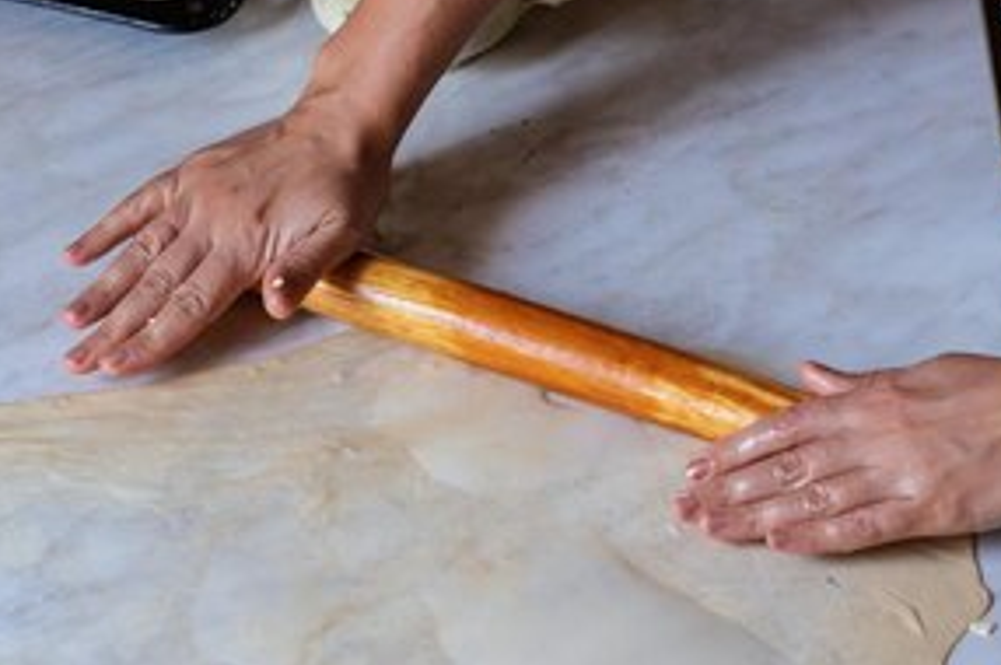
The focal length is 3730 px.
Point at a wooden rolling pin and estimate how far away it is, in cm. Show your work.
Pixel: (544, 348)
Opposite edges: (320, 281), (789, 404)
Apparent size = sqrt((789 - 320)^2 + (404 - 281)^2) = 485 px
Actual size: about 22.0 cm
Distance from the camera = focal length * actual size / apparent size = 3730 * 22.0 / 485 = 169.2 cm
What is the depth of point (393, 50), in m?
1.788
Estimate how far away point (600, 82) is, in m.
1.886
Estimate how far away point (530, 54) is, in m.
1.904
